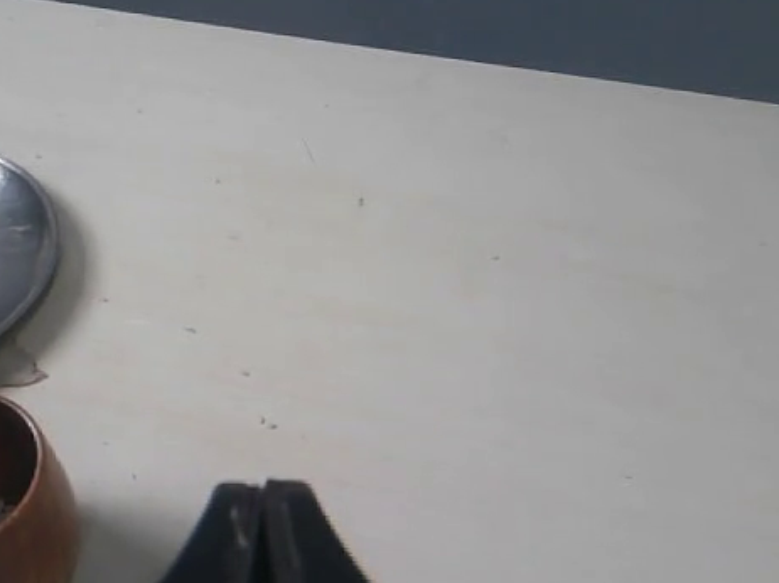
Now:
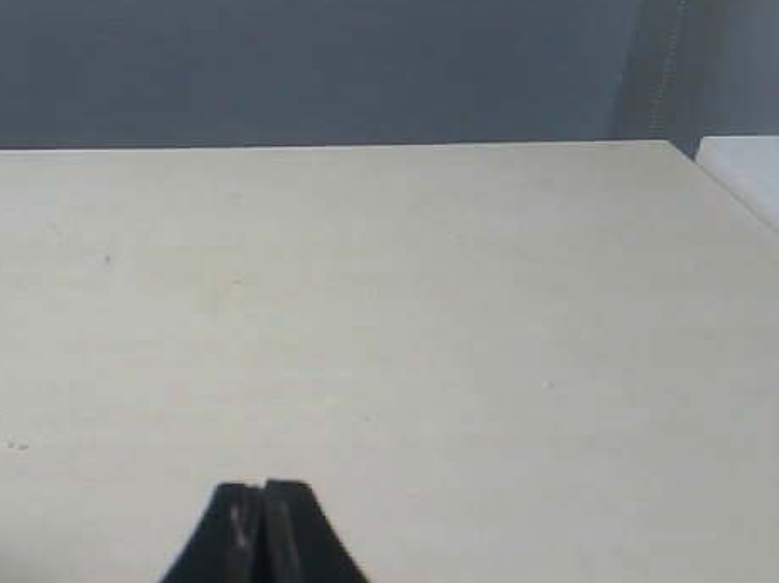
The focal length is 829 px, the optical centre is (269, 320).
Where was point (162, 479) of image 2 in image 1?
[407, 497]
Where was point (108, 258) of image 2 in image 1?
[364, 201]
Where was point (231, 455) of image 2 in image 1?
[479, 485]
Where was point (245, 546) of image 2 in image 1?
on the gripper
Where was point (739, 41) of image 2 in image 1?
out of view
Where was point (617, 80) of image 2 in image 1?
out of view
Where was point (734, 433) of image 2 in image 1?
out of view
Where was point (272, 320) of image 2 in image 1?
[534, 319]
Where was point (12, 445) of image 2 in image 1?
[263, 420]
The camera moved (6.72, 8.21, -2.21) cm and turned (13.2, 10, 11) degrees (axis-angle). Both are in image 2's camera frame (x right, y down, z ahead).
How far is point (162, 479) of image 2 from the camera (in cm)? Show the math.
Same point in image 1: (407, 497)
Lens distortion: small
Corrected for the turn = (407, 497) rotated by (-13.2, -10, -11) degrees = (318, 687)
Disparity in y = 687 − 479 = 208 px
Pixels from centre = 687 − 320 = 367 px
Depth = (focal length × move down − pixels from centre × move ahead) / disparity = (829 × 8.21 − 367 × (-2.21)) / 208 = (6806.09 − (-811.07)) / 208 = 7617.16 / 208 = 36.6 cm
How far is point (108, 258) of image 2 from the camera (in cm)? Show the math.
Same point in image 1: (364, 201)
Lens distortion: small
Corrected for the turn = (364, 201) rotated by (-13.2, -10, -11) degrees = (213, 390)
Disparity in y = 390 − 258 = 132 px
Pixels from centre = 390 − 320 = 70 px
Depth = (focal length × move down − pixels from centre × move ahead) / disparity = (829 × 8.21 − 70 × (-2.21)) / 132 = (6806.09 − (-154.7)) / 132 = 6960.79 / 132 = 52.7 cm
